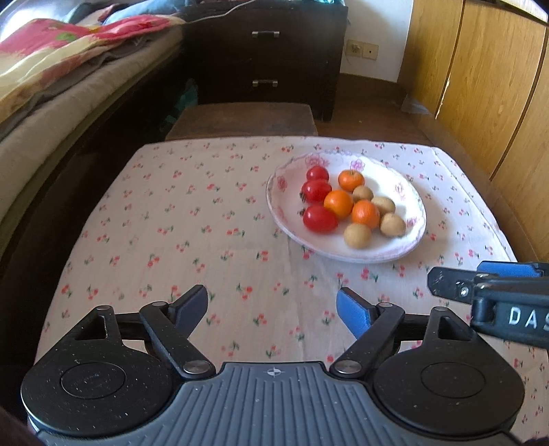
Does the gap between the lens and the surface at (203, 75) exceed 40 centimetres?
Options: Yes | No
Yes

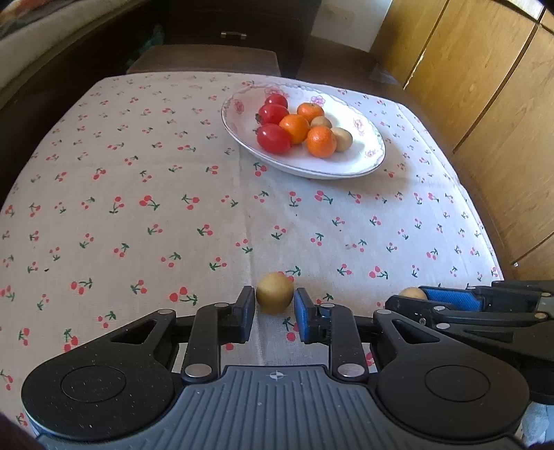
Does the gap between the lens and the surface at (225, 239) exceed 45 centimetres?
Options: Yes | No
No

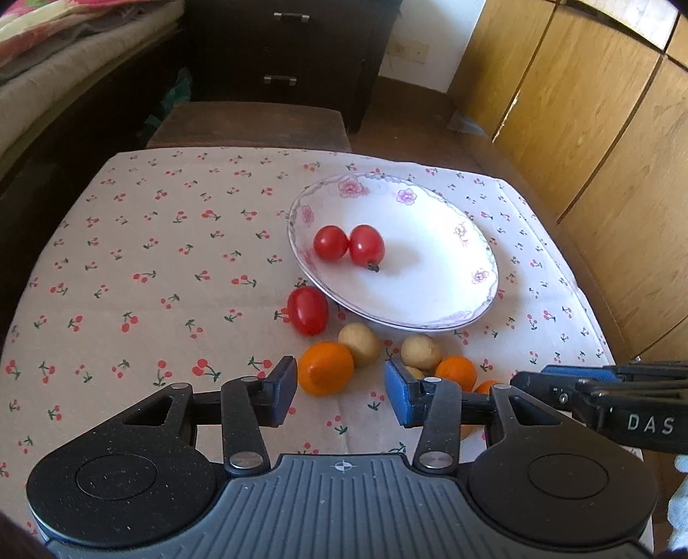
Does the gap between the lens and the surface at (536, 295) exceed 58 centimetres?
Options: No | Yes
No

